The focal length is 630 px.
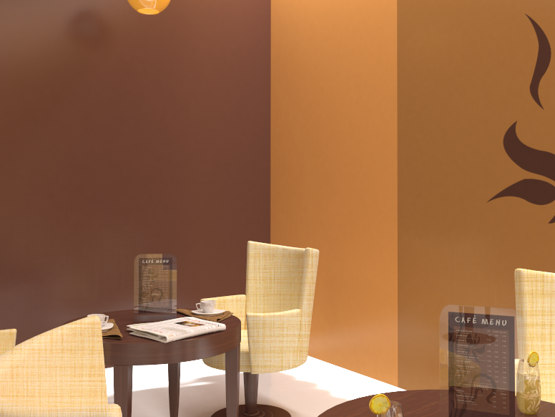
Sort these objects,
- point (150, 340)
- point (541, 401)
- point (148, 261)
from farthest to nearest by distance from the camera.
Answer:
point (148, 261) > point (150, 340) > point (541, 401)

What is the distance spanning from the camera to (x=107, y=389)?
172 inches

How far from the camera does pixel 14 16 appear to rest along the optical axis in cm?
412

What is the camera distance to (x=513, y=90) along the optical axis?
3.28 m

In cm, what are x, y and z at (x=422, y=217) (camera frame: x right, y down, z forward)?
(88, 5, 384)

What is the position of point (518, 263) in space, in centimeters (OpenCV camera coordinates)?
(125, 28, 327)

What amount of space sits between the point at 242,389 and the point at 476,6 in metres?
2.85

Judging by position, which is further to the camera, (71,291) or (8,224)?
(71,291)

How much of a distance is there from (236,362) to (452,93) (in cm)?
193

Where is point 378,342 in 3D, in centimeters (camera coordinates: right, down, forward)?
(67, 88, 418)

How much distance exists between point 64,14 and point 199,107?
1174 millimetres

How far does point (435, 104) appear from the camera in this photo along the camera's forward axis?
3.74m

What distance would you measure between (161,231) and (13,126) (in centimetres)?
127

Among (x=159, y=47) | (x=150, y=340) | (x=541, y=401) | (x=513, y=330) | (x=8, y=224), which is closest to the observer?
(x=513, y=330)

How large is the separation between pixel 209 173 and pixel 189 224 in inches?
17.1

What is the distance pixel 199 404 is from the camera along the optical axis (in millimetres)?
4043

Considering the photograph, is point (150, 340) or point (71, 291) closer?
point (150, 340)

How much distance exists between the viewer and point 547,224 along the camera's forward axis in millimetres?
3125

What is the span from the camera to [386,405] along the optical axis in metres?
1.44

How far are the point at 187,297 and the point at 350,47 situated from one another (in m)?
2.22

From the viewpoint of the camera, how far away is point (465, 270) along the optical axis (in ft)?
11.7

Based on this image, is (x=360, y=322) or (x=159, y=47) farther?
(x=159, y=47)

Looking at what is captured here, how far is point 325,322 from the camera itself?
4.68 m
